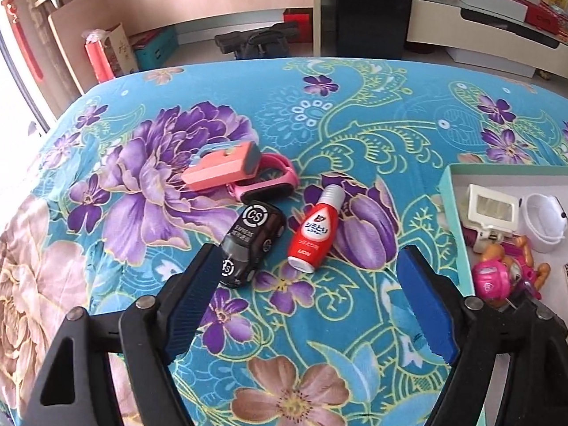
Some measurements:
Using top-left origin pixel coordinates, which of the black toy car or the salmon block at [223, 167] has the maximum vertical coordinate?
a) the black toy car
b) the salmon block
a
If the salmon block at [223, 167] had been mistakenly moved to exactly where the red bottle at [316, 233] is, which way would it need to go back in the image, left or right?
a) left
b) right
a
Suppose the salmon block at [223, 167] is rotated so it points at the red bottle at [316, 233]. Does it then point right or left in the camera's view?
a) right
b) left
a
